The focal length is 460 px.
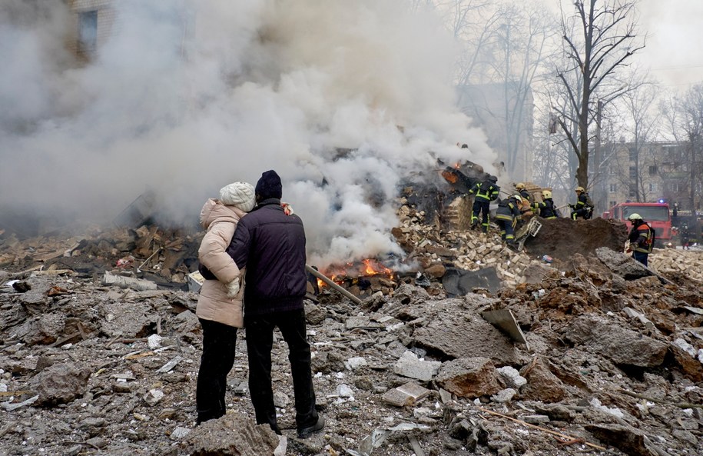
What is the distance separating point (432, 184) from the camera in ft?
41.6

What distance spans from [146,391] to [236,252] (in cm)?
164

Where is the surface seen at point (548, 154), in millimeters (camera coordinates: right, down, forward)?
(17871, -6632, 41531)

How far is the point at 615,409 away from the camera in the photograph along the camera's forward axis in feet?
11.4

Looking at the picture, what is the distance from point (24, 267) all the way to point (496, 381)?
9678 millimetres

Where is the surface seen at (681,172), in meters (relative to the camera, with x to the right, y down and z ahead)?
(26.54, -4.46, 36.81)

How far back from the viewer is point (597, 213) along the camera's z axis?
146 feet

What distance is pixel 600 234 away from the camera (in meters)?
10.7

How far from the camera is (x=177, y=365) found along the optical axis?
13.4 ft

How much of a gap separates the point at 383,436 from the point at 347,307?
364cm

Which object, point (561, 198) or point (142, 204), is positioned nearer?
point (142, 204)

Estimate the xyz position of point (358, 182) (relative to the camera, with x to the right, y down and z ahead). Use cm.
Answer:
(18, -115, 1163)

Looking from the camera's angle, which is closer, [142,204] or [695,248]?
[142,204]

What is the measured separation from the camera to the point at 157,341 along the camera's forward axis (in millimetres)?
4727

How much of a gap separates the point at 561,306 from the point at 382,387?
3.02 m

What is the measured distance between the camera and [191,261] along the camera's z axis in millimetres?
9664

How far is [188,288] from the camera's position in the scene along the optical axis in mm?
8484

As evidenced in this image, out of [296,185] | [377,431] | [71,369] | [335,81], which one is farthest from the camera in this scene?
[335,81]

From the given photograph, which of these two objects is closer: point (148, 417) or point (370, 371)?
point (148, 417)

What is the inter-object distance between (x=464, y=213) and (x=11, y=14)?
14027 mm

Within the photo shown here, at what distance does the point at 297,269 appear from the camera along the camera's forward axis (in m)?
2.99

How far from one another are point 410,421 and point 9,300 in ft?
17.8

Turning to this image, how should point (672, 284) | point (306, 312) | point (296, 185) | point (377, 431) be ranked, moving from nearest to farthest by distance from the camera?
point (377, 431), point (306, 312), point (672, 284), point (296, 185)
